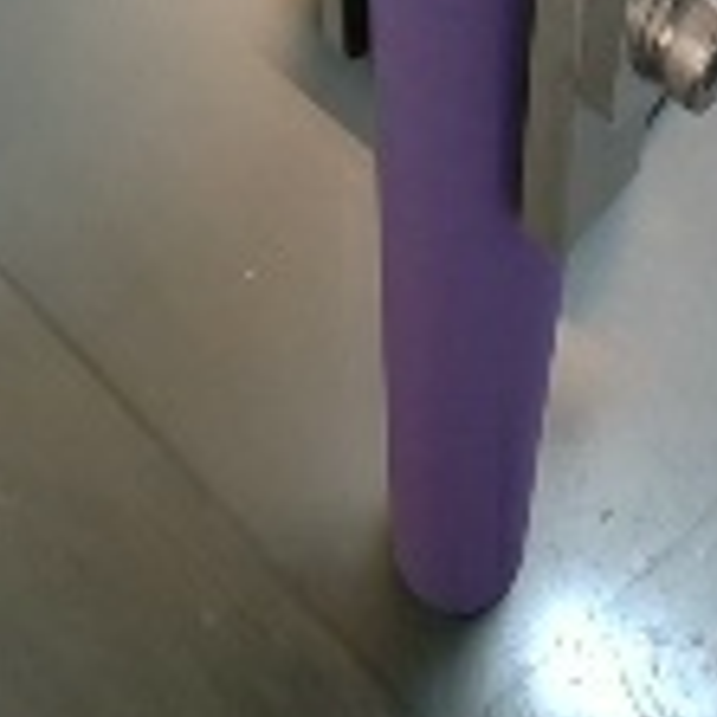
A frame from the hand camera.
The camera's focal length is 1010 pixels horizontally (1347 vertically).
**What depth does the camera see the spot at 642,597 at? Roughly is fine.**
234 mm

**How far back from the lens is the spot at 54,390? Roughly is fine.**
236 mm

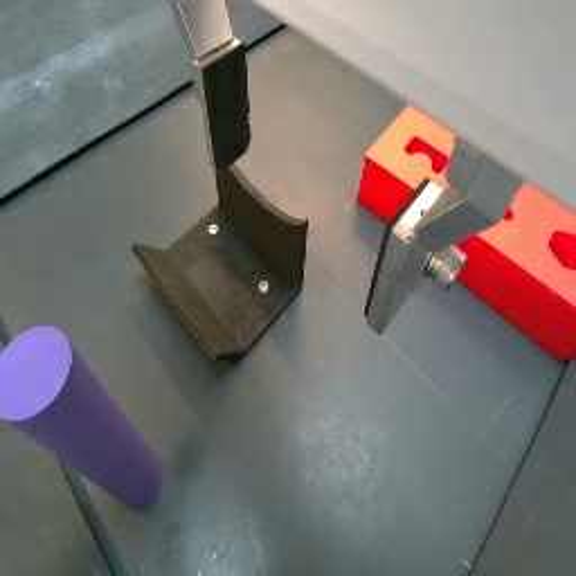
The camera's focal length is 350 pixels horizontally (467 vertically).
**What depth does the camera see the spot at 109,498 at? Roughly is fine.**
263 mm

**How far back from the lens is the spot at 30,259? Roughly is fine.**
358 mm

